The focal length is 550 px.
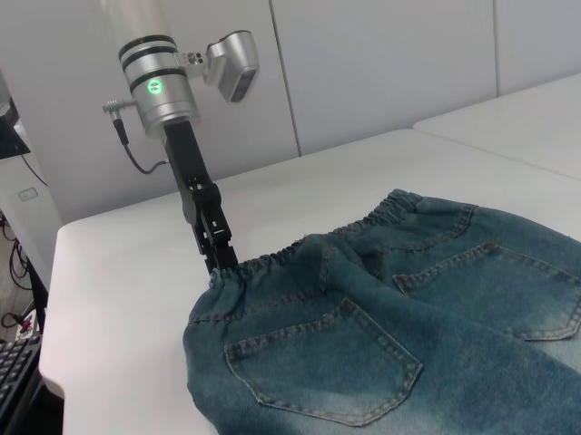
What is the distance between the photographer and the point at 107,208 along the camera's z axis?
85.7 cm

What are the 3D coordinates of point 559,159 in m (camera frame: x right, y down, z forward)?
(0.322, -0.072, 0.678)

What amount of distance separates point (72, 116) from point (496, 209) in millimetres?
587

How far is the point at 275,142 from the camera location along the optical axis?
35.00 inches

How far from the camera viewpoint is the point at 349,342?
1.384ft

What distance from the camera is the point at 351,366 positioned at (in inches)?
15.65

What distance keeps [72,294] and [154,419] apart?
0.26m

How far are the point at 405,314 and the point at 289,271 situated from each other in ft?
0.49

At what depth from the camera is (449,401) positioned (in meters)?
0.34

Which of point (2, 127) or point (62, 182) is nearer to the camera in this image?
point (62, 182)

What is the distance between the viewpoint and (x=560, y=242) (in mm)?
475

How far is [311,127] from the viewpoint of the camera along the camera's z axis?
2.941ft

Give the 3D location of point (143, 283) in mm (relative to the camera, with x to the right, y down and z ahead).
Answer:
(-163, 69, 591)

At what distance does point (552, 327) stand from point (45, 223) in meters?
1.44

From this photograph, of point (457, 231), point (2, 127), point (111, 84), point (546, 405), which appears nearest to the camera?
point (546, 405)

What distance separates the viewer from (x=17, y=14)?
721mm

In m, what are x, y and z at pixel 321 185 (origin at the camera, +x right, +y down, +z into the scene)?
(0.035, -0.046, 0.762)

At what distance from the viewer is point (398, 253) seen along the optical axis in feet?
1.72

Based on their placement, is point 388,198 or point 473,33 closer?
point 388,198

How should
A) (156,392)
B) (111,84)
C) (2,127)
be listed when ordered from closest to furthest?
(156,392), (111,84), (2,127)

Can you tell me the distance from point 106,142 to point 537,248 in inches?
24.00

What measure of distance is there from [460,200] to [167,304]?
13.42 inches

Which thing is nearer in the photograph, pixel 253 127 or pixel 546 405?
pixel 546 405
